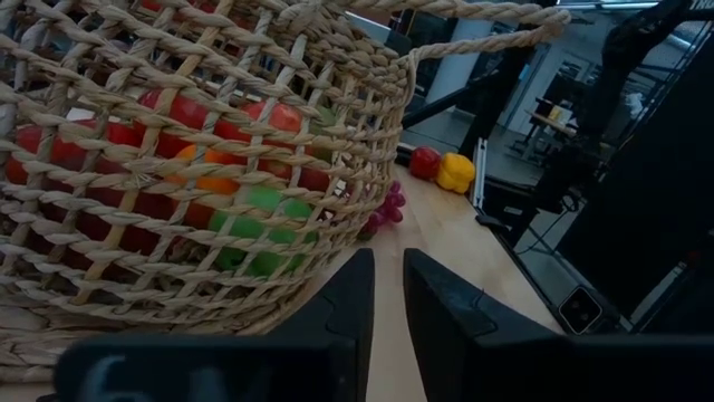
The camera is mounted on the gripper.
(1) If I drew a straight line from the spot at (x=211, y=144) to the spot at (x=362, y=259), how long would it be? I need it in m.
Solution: Close to 0.125 metres.
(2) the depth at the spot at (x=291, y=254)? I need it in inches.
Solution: Around 9.3 inches.
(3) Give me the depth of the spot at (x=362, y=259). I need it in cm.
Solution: Somewhere near 9.6 centimetres.
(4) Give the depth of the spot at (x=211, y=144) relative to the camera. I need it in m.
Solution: I'd say 0.184 metres.
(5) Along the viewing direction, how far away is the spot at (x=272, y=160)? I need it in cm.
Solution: Close to 21.0 centimetres.
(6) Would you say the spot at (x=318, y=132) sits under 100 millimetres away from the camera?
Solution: Nope.
